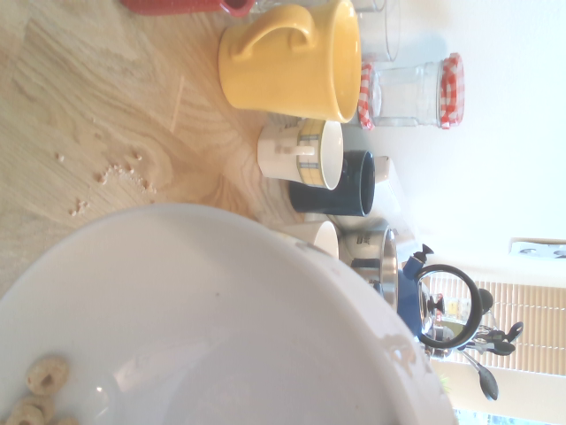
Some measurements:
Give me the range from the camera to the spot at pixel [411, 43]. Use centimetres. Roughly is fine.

66 centimetres or so.

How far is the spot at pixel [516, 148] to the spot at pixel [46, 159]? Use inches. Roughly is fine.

I get 27 inches.

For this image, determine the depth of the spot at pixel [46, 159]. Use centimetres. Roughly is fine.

Roughly 31 centimetres.

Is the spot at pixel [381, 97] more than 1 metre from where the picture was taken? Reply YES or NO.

NO

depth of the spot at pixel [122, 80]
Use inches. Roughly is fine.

Close to 15 inches.

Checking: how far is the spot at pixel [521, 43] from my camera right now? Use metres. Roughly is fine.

I'd say 0.63 metres.

